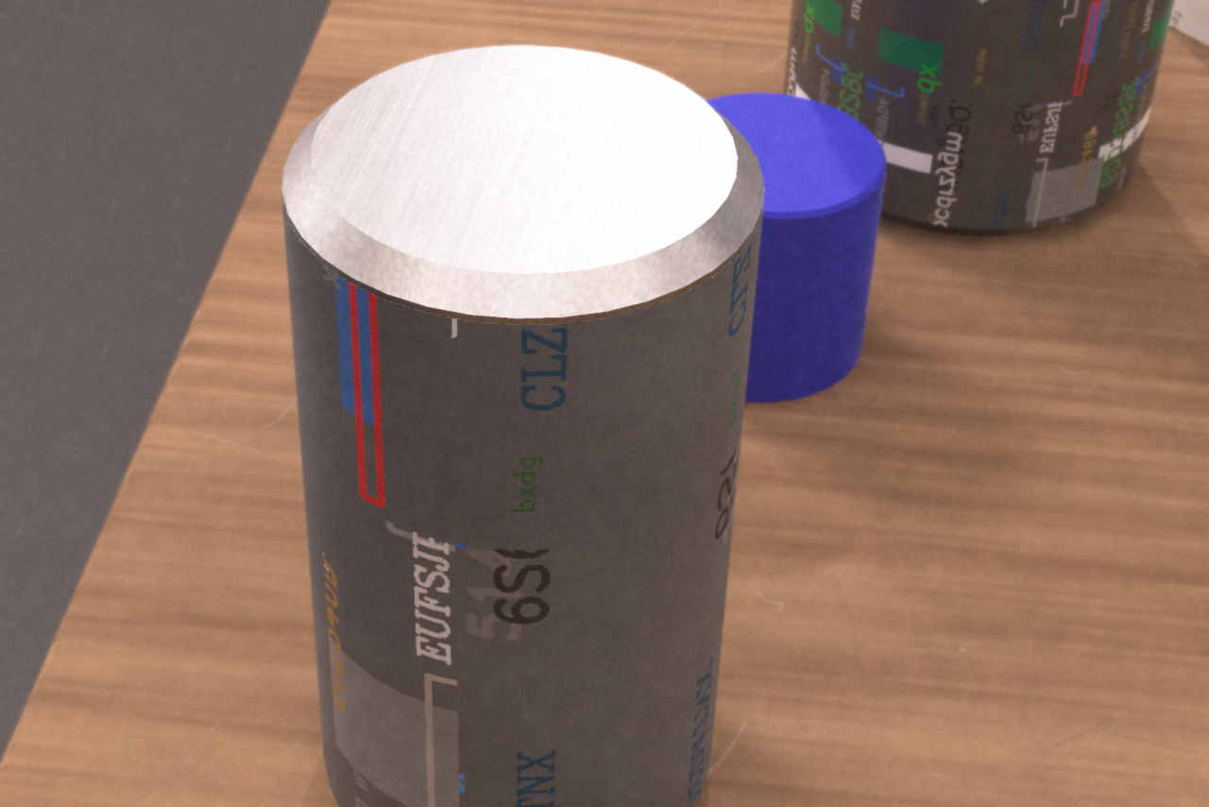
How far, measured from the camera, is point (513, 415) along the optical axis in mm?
273

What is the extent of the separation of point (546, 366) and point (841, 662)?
136mm

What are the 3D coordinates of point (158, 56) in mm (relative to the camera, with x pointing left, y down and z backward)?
(405, -315, -1909)

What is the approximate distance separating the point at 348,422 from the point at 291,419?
0.149 meters

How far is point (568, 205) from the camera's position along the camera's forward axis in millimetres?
277

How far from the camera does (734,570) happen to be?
0.401m

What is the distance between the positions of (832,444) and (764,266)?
4.1cm

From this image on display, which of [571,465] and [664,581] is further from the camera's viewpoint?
[664,581]

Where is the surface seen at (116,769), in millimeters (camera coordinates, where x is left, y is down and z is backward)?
(83, 62, -358)

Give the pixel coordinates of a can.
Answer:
(519,425)

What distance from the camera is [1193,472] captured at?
42.8cm

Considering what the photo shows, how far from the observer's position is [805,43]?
1.602ft

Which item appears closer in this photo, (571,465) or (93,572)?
(571,465)

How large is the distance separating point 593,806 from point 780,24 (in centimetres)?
30.0

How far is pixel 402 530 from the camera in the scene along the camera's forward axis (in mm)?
291

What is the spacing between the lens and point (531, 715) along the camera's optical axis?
0.309 metres

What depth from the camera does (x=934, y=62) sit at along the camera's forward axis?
0.461m

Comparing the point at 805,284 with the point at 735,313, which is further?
the point at 805,284
